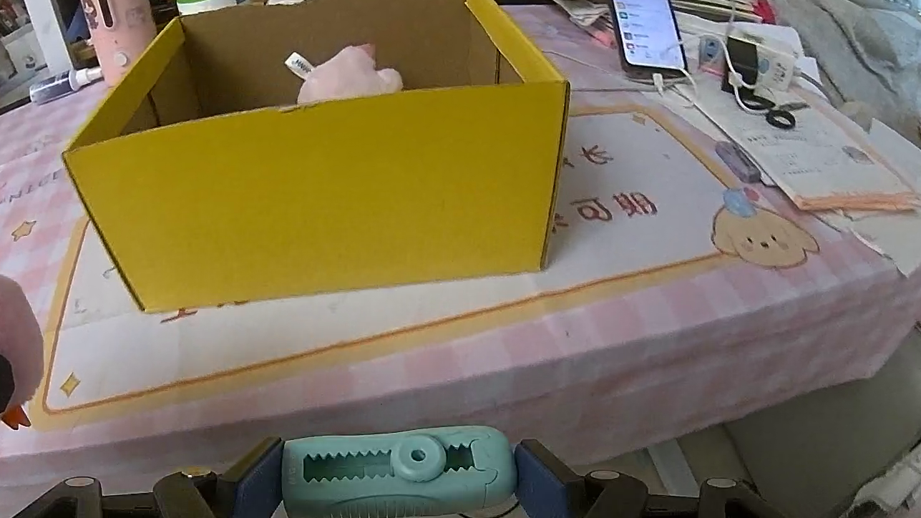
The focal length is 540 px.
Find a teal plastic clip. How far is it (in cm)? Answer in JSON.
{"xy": [400, 481], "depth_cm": 12.5}
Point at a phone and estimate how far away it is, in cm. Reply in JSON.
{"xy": [643, 16], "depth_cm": 44.8}
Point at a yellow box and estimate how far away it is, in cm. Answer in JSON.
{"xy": [332, 205], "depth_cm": 25.0}
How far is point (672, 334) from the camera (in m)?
0.270
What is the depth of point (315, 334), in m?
0.280
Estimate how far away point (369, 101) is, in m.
0.209
